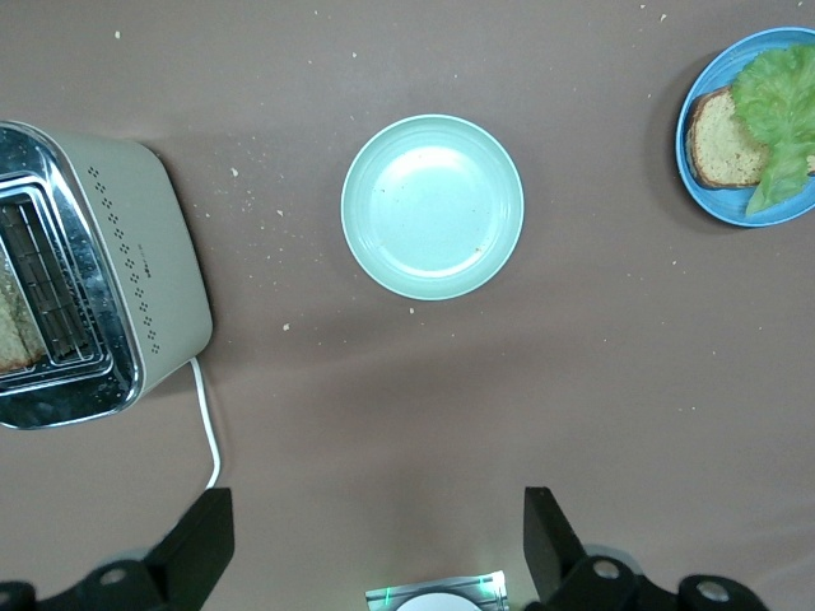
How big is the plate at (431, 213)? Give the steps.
Real span ~ 19.9 cm
Edge pixels: (432, 115), (432, 299)
Span in the image = 299 - 115 = 184 px
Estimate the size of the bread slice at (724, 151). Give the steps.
Real span ~ 10.8 cm
Edge pixels: (694, 103), (746, 186)
Span in the image = sqrt((746 - 694)**2 + (186 - 103)**2) = 98 px
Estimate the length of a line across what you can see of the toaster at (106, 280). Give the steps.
Real span ~ 24.9 cm
Edge pixels: (106, 139), (106, 414)
Span in the image = 414 - 139 = 275 px
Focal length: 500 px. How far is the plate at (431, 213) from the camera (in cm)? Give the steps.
Depth = focal length * real span / span in the image = 500 * 19.9 / 184 = 54.1 cm
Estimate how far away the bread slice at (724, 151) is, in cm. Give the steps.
Depth = focal length * real span / span in the image = 500 * 10.8 / 98 = 55.1 cm
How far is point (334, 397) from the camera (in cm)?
61.3
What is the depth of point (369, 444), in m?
0.629
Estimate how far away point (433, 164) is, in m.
0.540
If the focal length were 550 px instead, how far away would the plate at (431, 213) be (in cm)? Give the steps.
Depth = focal length * real span / span in the image = 550 * 19.9 / 184 = 59.5 cm
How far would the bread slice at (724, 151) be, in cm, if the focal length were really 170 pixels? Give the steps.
Depth = focal length * real span / span in the image = 170 * 10.8 / 98 = 18.7 cm
